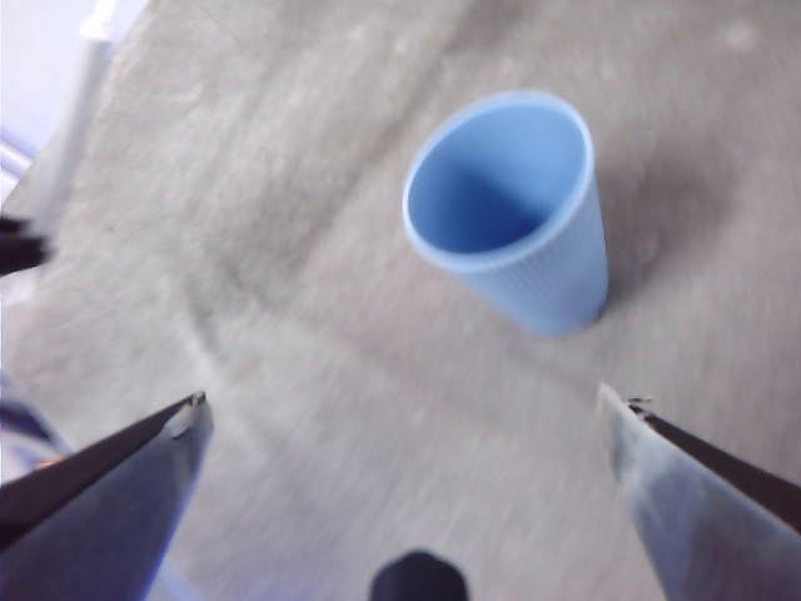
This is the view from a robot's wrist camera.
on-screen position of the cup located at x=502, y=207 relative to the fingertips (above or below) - above
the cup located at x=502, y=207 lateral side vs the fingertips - right
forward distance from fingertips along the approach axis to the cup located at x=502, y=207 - 18.0 cm
